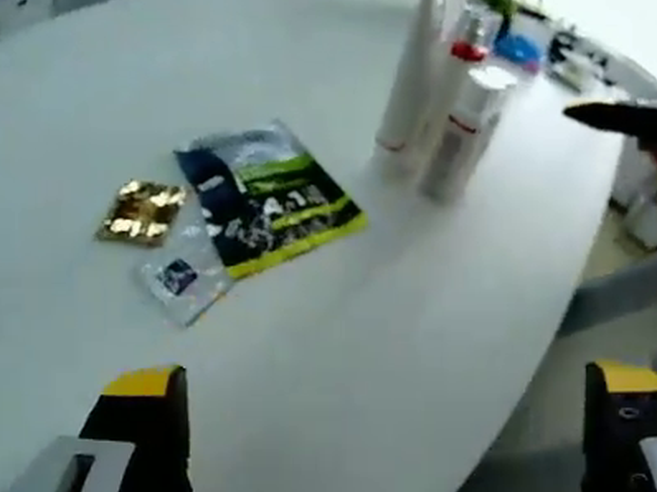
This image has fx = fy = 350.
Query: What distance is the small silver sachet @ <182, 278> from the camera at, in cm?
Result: 21.7 cm
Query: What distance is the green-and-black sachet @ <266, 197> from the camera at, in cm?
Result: 27.1 cm
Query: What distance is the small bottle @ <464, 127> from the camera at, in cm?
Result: 24.3 cm
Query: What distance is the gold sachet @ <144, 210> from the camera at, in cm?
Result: 24.5 cm
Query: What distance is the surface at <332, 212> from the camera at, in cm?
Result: 27.2 cm
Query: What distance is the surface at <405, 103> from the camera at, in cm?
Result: 25.6 cm
